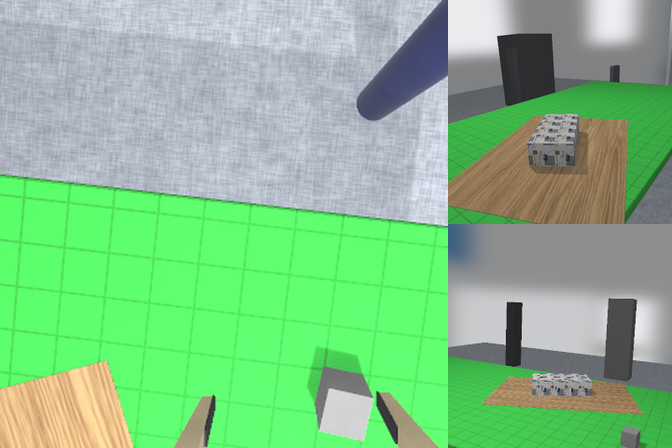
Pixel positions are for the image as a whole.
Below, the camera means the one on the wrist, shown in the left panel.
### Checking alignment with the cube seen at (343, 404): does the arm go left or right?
right

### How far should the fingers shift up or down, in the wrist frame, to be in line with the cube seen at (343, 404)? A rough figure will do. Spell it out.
down by one hundred twenty millimetres

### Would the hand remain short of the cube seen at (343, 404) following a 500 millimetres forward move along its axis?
no

